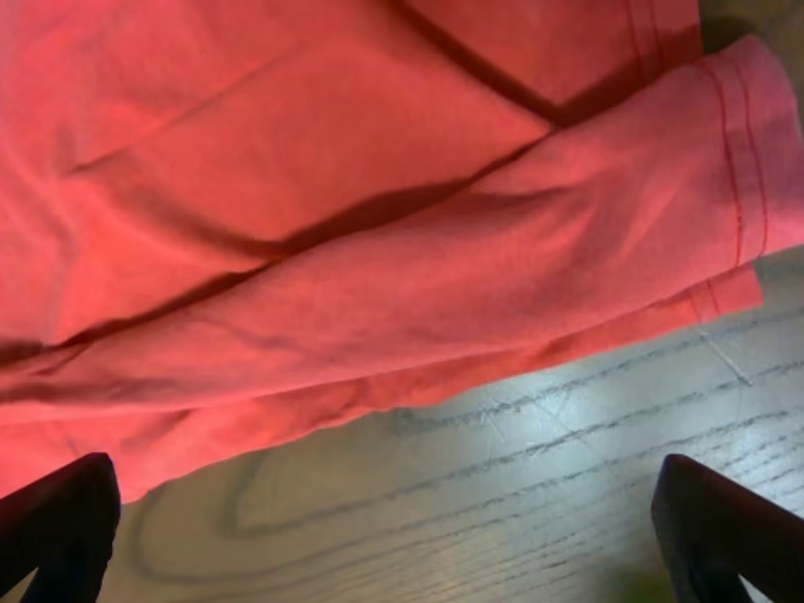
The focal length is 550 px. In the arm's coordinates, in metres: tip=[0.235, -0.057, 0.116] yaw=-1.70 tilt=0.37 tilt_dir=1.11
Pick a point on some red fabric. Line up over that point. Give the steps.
Red fabric: at (242, 220)
Where the gripper would land: (499, 298)
Offset right in the image: about -0.117 m
Offset up in the image: about 0.022 m
Image right, in the arm's axes = (cos(yaw), sin(yaw)) = (cos(-1.70), sin(-1.70)) = (-0.129, -0.992)
Image up, in the arm's axes = (-sin(yaw), cos(yaw)) = (0.992, -0.129)
Move = offset right * image right + offset up * image up = -0.117 * (-0.129, -0.992) + 0.022 * (0.992, -0.129) = (0.037, 0.113) m
Goal = tip + move = (0.235, -0.057) + (0.037, 0.113) = (0.272, 0.056) m
Length of the move = sqrt(0.037^2 + 0.113^2) = 0.119 m
Lined up to begin with (within 0.02 m)? 0.119 >= 0.02, so no
